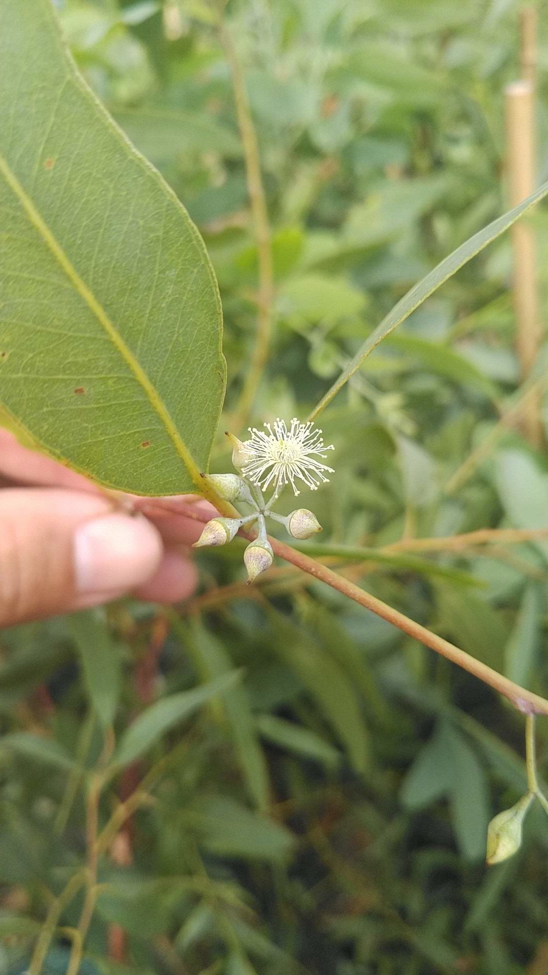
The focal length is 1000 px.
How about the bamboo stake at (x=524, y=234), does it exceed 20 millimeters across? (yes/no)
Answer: No
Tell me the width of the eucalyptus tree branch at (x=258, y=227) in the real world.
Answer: 6 millimeters
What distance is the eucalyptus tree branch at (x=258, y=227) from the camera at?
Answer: 415 millimeters
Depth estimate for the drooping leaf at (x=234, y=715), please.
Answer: 434 millimeters
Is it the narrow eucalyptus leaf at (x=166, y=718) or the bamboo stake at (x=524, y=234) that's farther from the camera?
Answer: The bamboo stake
